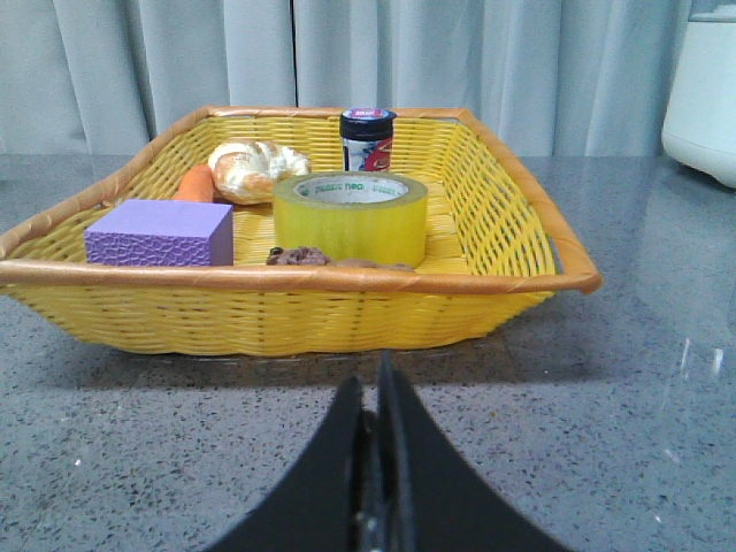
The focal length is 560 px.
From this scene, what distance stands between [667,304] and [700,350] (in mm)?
55

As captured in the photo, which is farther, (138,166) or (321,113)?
(321,113)

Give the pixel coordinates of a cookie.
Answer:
[301,258]

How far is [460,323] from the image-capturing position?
282 millimetres

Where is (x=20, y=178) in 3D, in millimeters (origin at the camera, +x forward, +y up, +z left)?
(652, 96, 393)

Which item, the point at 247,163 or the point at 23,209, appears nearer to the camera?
the point at 247,163

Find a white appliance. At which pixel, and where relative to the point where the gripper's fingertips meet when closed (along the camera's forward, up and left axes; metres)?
(707, 99), offset (0.473, 0.200, -0.352)

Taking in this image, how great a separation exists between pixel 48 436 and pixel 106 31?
599 millimetres

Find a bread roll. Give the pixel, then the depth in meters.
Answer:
[255,167], 0.495 meters

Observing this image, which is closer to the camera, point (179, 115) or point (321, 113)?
point (321, 113)

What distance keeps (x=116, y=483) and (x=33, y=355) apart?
123 millimetres

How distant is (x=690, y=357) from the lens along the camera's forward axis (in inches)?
12.06

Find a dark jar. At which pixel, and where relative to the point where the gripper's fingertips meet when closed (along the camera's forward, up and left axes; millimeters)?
(368,138), offset (370, 138, -1)

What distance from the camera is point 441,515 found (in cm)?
6.7

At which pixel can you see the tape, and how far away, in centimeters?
[351,215], 35.7 centimeters

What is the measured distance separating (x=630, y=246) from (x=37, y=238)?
1.365 ft

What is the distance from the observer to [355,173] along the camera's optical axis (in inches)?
17.75

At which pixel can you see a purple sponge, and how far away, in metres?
(162, 232), 0.281 metres

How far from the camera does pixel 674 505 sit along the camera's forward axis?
0.702ft

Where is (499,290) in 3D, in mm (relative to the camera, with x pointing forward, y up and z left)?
(251, -12, -60)

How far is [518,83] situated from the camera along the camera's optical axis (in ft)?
2.331

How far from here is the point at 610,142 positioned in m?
0.745

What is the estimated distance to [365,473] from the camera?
0.280 ft
